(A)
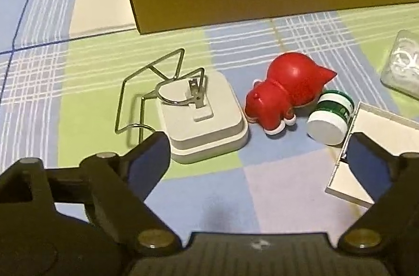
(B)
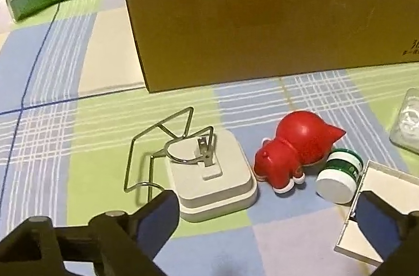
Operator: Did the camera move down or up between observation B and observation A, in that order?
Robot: down
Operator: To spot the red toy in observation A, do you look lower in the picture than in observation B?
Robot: no
